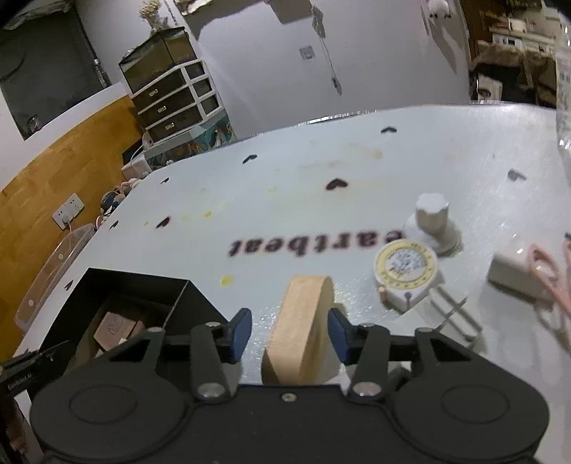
How far back from the lens is the counter located at [321, 171]? -> 0.349 m
How far away does the spot at pixel [369, 25] sit from the point where this was shot? -> 0.713 m
Camera-wise, the spot at pixel [413, 326] or the spot at pixel [318, 181], which is closer? -> The spot at pixel [413, 326]
which one closer to camera, the spot at pixel [178, 452] or the spot at pixel [424, 162]? -> The spot at pixel [178, 452]
What's the distance to the spot at pixel [352, 187] from the camera position? -> 0.299 m
